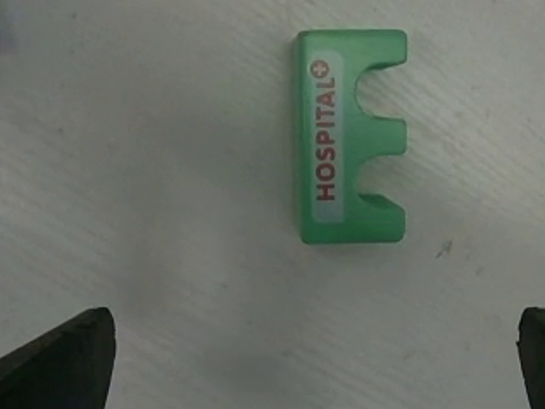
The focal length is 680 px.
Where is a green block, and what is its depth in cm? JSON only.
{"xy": [342, 137], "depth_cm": 18.4}
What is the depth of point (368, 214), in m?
0.190
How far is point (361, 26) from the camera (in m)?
0.206
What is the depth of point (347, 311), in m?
0.221
